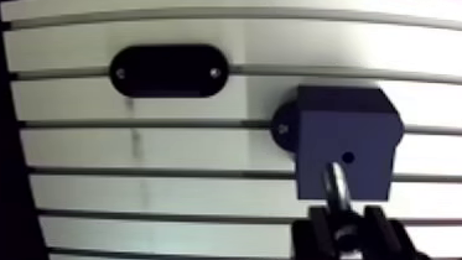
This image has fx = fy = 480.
which direction does the black oval holder at 169,69 need to be dragged to reach the shiny metal bolt, right or left?
right
In image coordinates, is the dark blue block at 349,139 located right or left of the black oval holder at 169,69?
right
In the frame, which way do you look from the dark blue block at 349,139 to find the shiny metal bolt: down or up?
down
Is the black oval holder at 169,69 narrow enough for gripper fingers that max out at 70 millimetres?
Yep.
